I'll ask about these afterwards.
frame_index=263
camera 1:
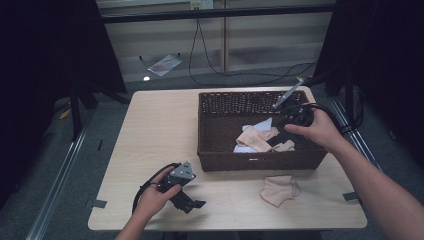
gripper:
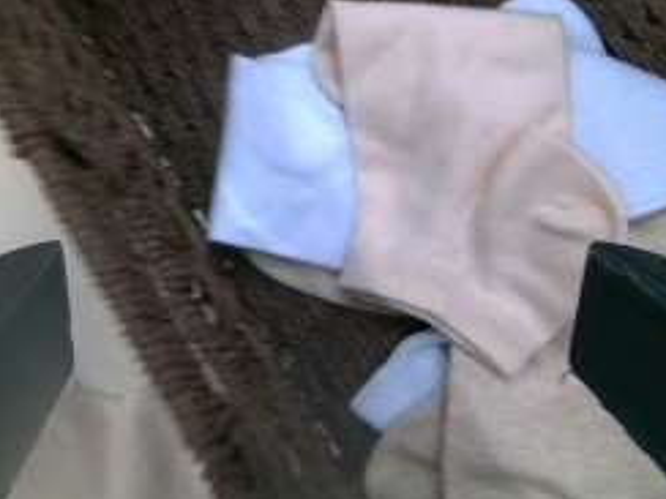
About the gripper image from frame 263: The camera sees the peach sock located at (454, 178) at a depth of 21.6 cm.
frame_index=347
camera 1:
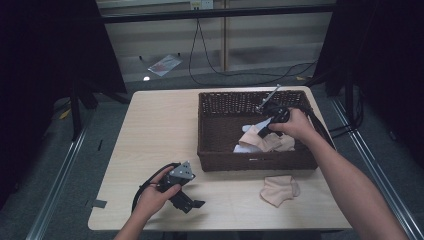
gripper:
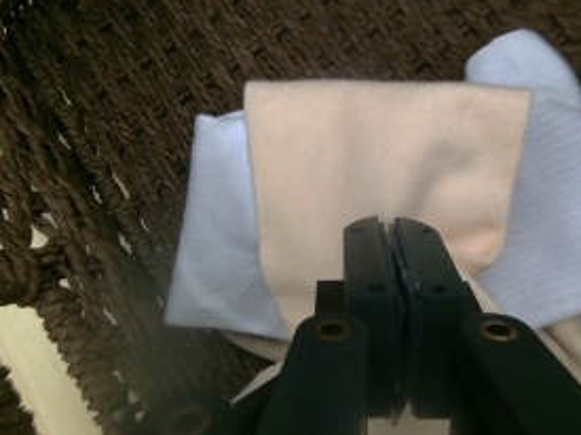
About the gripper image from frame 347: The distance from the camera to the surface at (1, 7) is 21.9 cm.
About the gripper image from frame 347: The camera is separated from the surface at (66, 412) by 20.4 cm.
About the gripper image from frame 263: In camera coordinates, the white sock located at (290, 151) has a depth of 22.4 cm.
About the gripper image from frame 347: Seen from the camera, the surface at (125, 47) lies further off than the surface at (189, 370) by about 4.8 cm.
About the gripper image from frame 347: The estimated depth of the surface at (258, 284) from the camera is 16.6 cm.
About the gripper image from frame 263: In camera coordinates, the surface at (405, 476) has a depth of 21.2 cm.
